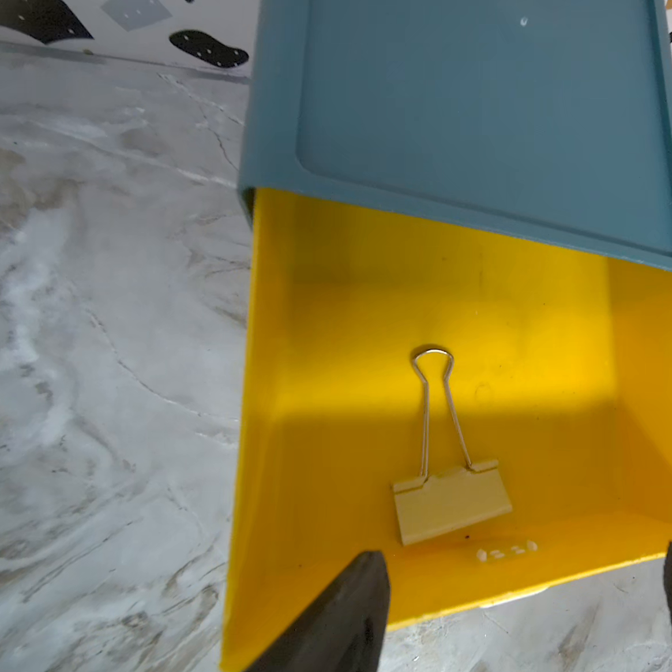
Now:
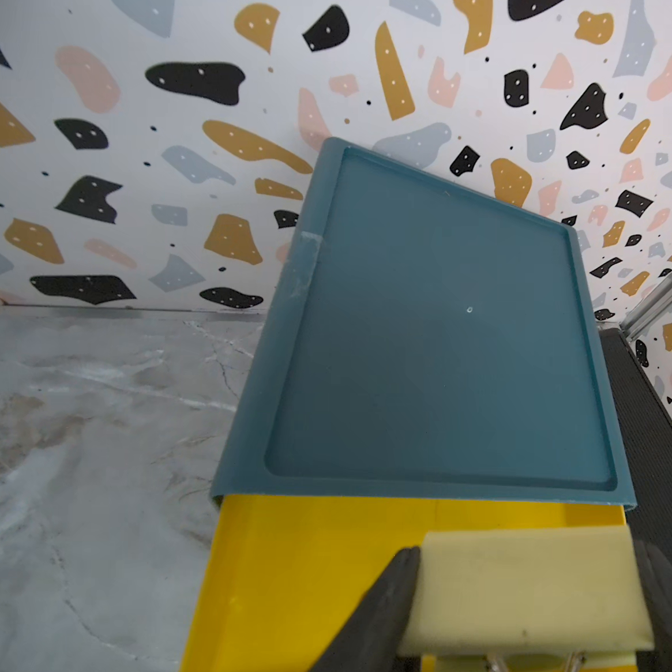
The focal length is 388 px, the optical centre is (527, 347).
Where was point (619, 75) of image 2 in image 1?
out of view
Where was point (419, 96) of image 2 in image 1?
out of view
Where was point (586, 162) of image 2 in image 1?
out of view
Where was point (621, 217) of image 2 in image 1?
out of view
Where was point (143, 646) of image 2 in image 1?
[202, 403]
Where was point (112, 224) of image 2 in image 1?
out of view
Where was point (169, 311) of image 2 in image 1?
[138, 62]
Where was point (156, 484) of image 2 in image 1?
[176, 259]
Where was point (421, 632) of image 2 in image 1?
moved
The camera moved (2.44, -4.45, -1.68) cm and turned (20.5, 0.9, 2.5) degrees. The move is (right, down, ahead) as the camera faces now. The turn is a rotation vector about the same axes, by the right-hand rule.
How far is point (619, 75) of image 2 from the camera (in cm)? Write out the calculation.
In image 1: out of view, so can't triangulate
Depth by eye ~ 33.3 cm
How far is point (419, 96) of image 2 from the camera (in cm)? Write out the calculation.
In image 1: out of view, so can't triangulate
Depth by eye ~ 29.3 cm
